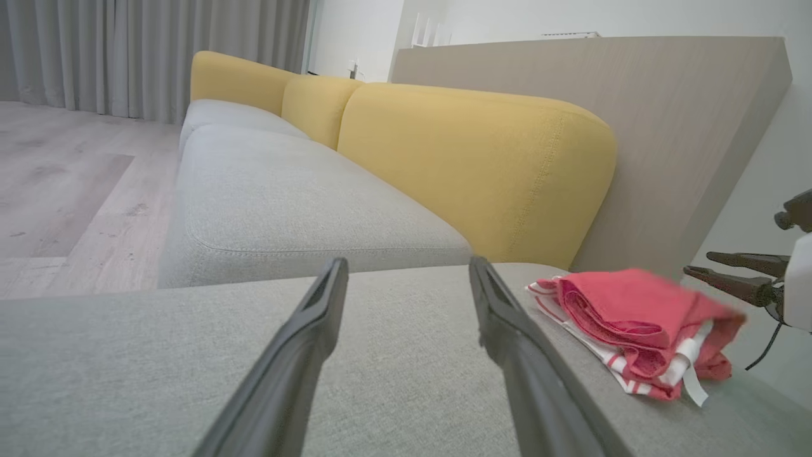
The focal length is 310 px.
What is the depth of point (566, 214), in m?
0.70
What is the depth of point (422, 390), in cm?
20.3
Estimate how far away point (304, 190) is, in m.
0.61
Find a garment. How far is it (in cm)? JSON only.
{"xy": [655, 329], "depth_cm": 26.2}
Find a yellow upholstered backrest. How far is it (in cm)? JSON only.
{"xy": [500, 157], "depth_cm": 69.4}
